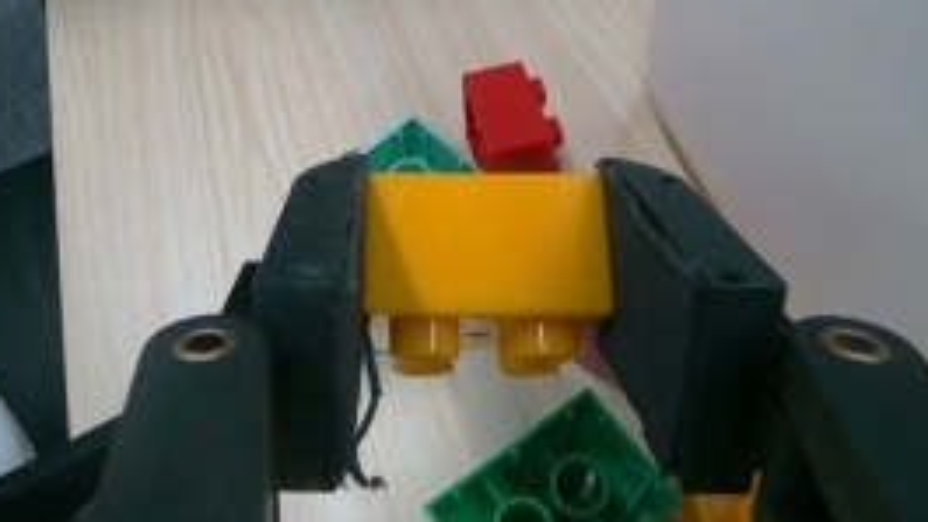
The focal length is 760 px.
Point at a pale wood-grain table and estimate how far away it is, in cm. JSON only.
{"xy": [253, 12], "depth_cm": 30.0}
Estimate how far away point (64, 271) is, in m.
0.239
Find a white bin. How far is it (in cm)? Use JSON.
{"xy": [901, 99], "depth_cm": 13.0}
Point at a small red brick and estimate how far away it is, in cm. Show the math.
Pixel: (509, 117)
Edge pixels: (467, 115), (548, 115)
Apparent size = 548 - 467 = 81 px
Real size ~ 2.3 cm
Distance from the camera = focal length * real size / apparent size = 760 * 2.3 / 81 = 21.6 cm
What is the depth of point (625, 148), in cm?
24.7
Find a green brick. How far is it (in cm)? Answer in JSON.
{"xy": [548, 502], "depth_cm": 17.1}
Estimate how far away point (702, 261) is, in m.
0.076
